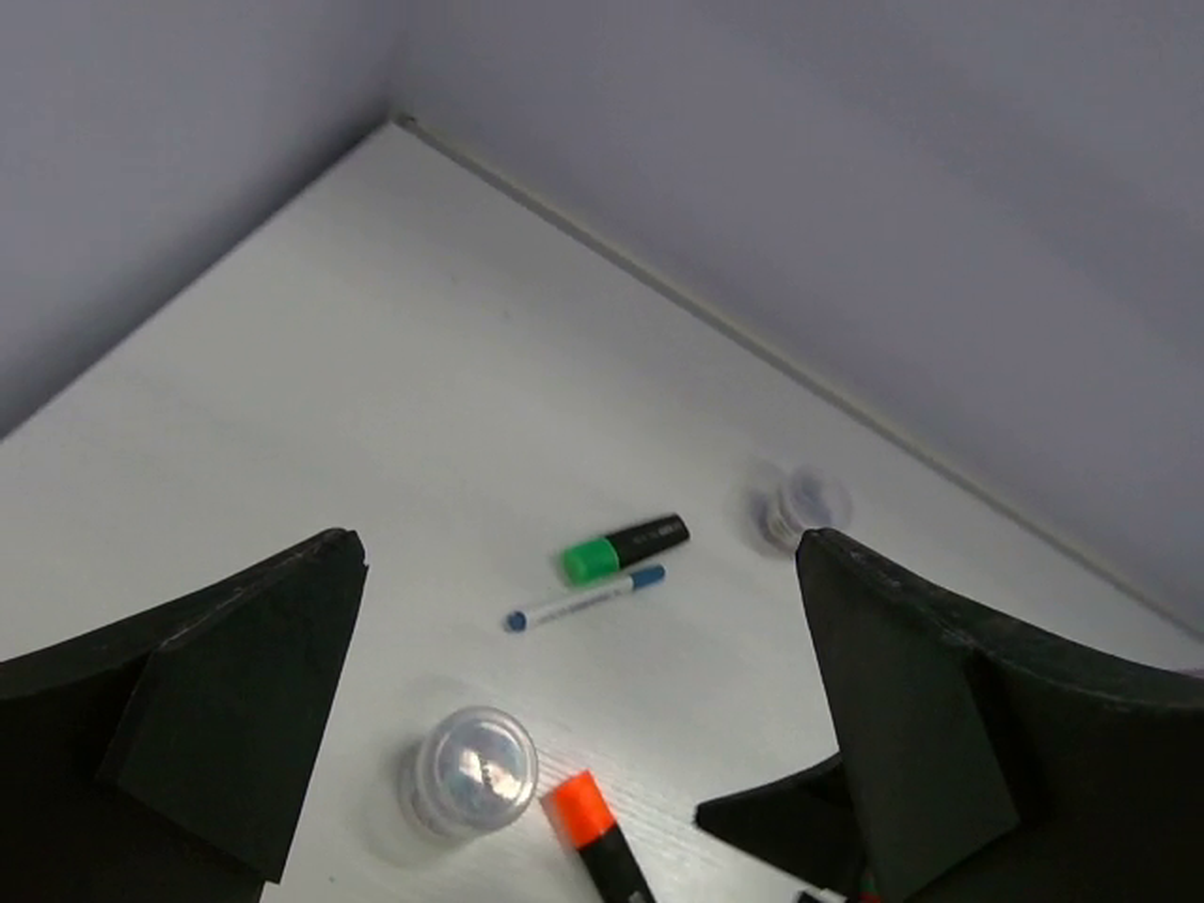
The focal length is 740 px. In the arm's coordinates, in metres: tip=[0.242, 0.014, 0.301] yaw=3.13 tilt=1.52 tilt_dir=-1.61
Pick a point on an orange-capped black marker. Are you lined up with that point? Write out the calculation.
Orange-capped black marker: at (587, 819)
Spot straight below the gripper: (341, 807)
Offset right in the image ≈ 0.128 m
Offset up in the image ≈ 0.002 m
Image right, in the arm's axes = (cos(yaw), sin(yaw)) = (cos(3.13), sin(3.13)) = (-1.000, 0.012)
Image up, in the arm's axes = (-sin(yaw), cos(yaw)) = (-0.012, -1.000)
Move = offset right · image right + offset up · image up = 0.128 · (-1.000, 0.012) + 0.002 · (-0.012, -1.000) = (-0.128, 0.000) m
New position = tip + move = (0.242, 0.014) + (-0.128, 0.000) = (0.114, 0.014) m
Distance to move = √((-0.128)² + 0.000²) = 0.128 m
Lined up (within 0.02 m)? 0.128 ≥ 0.02, so no
